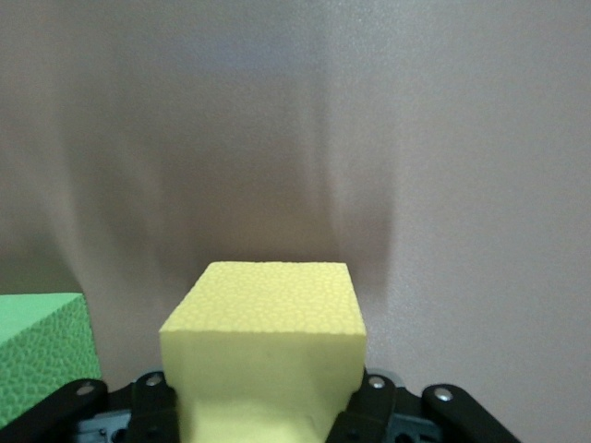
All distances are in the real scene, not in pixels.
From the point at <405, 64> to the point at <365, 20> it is 24mm.
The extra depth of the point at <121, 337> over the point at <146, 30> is 29mm.
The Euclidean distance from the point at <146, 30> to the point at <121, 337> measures 142mm.
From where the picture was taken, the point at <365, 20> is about 144mm away.
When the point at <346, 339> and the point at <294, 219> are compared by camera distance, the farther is the point at <294, 219>.
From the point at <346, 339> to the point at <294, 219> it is 72mm.
